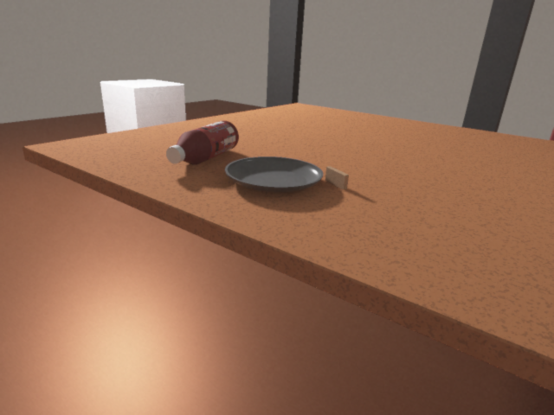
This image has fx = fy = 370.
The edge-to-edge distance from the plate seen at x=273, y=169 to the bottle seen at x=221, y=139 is 58 mm.
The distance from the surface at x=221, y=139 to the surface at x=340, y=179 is 255 mm.
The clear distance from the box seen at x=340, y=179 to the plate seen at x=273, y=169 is 9 mm.
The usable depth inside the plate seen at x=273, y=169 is 17 mm.
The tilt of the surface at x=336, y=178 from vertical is 0°.
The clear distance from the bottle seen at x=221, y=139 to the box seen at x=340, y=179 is 217 mm.
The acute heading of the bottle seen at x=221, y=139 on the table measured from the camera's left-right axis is 68°.
